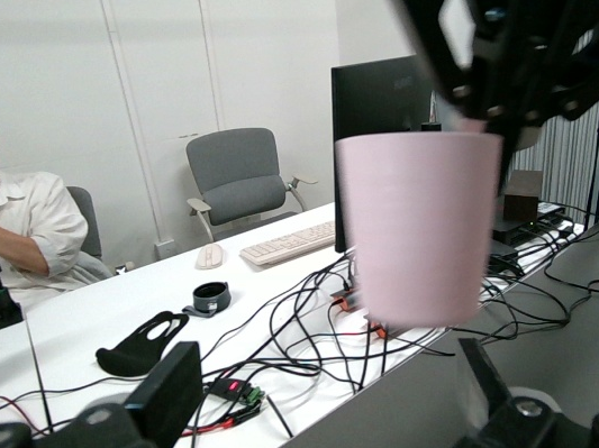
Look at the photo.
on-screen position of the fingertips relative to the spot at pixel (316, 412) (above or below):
above
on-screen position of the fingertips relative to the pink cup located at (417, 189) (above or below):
below
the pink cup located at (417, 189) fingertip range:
7.6 centimetres
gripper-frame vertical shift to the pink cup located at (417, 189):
up 6.7 centimetres
